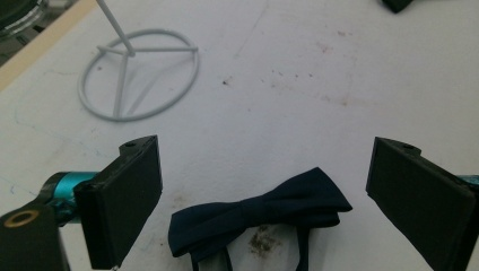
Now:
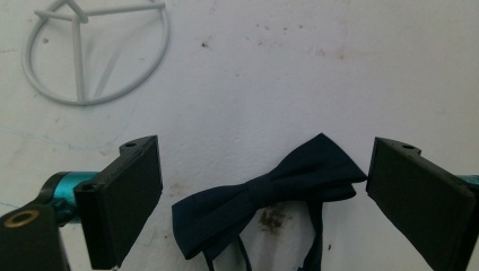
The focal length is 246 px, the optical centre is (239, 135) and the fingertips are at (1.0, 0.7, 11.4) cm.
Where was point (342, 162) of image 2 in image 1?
[332, 192]
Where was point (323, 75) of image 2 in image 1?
[326, 117]
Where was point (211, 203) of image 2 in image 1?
[206, 215]
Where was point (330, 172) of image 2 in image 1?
[319, 199]
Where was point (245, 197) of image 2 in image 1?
[237, 212]
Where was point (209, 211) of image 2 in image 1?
[203, 221]
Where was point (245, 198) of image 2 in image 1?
[236, 213]
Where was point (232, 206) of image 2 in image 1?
[223, 218]
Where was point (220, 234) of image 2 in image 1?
[208, 240]
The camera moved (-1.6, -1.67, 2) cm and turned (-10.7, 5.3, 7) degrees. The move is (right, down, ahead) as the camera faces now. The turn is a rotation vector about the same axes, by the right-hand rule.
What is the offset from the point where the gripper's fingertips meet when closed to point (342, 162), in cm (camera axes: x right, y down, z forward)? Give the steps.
Same point in image 1: (332, 192)
Lens distortion: small
Corrected for the turn = (332, 192) rotated by (10.7, -5.3, -7) degrees = (308, 134)
Parallax in x = 308 - 342 = -34 px
Pixels from centre = 308 - 239 = 69 px
Depth = (focal length * move right - pixels from centre * move ahead) / parallax = (246 * (-1.6) - 69 * 2) / (-34) = (-393.6 - 138) / (-34) = -531.6 / (-34) = 15.6 cm
Right of the camera = (x - centre x) * depth / focal length = (342 - 239) * 15.6 / 246 = 6.5 cm
Down from the camera = (y - centre y) * depth / focal length = (162 - 135) * 15.6 / 246 = 1.7 cm
Offset = (right, down, depth) - fingertips = (6.5, 1.7, 15.6) - (1.0, 0.7, 11.4) = (5.5, 1.0, 4.2) cm
Is that point where the fingertips would close? no
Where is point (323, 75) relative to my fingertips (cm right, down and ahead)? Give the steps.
Same point in image 1: (326, 117)
Lens distortion: small
Corrected for the turn = (326, 117) rotated by (10.7, -5.3, -7) degrees = (298, 62)
Parallax in x = 298 - 323 = -25 px
Pixels from centre = 298 - 239 = 59 px
Depth = (focal length * move right - pixels from centre * move ahead) / parallax = (246 * (-1.6) - 59 * 2) / (-25) = (-393.6 - 118) / (-25) = -511.6 / (-25) = 20.5 cm
Right of the camera = (x - centre x) * depth / focal length = (323 - 239) * 20.5 / 246 = 7.0 cm
Down from the camera = (y - centre y) * depth / focal length = (75 - 135) * 20.5 / 246 = -5.0 cm
Offset = (right, down, depth) - fingertips = (7.0, -5.0, 20.5) - (1.0, 0.7, 11.4) = (6.0, -5.7, 9.1) cm
Is that point where the fingertips would close? no
